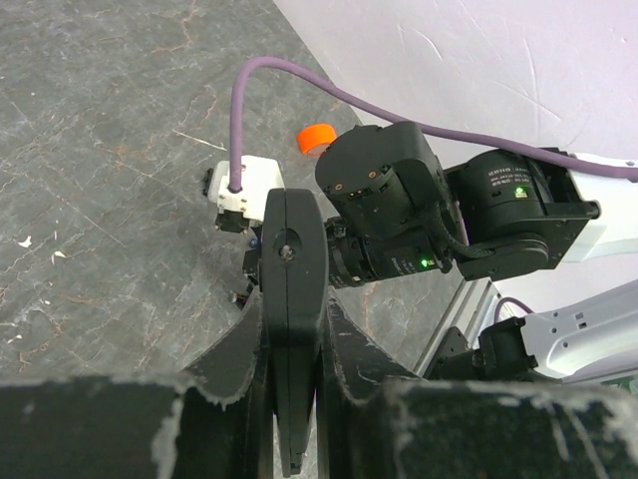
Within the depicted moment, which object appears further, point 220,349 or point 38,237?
point 38,237

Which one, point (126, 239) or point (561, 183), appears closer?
point (561, 183)

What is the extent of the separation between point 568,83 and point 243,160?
22.72 inches

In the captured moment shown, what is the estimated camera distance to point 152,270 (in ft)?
1.277

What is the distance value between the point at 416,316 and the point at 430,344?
43mm

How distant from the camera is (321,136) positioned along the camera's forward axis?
623mm

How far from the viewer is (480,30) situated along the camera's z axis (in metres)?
0.681

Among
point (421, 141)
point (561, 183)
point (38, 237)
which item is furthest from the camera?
point (38, 237)

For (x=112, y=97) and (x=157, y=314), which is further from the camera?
(x=112, y=97)

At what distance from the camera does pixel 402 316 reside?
606 mm

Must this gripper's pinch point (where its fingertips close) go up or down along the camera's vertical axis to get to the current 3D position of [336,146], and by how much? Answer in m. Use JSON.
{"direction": "up", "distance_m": 0.079}

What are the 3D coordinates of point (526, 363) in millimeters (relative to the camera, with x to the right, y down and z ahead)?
(228, 136, 478)

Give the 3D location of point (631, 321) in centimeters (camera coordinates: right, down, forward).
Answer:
(29.7, 7.8, 41.7)

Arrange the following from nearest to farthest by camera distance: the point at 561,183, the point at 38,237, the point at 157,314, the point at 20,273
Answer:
the point at 561,183 < the point at 20,273 < the point at 38,237 < the point at 157,314

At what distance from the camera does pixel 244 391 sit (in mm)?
64

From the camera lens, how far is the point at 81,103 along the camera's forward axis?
0.419 meters

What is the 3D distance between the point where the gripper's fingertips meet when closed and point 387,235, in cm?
15.2

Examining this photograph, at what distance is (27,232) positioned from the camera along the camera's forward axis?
13.10 inches

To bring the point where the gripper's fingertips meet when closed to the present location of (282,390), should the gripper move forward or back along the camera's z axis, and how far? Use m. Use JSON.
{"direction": "back", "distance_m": 0.049}

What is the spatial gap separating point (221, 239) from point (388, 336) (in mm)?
257

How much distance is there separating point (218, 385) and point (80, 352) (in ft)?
1.005

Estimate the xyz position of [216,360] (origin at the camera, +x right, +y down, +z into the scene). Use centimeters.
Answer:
(-2.0, 2.4, 8.3)

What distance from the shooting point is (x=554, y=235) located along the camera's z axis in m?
0.277

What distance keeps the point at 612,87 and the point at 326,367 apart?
2.389 feet

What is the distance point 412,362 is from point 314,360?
516 millimetres

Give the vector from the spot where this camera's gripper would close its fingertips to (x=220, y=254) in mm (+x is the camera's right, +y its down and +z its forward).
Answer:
(-95, -3, 299)

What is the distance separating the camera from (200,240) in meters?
0.439
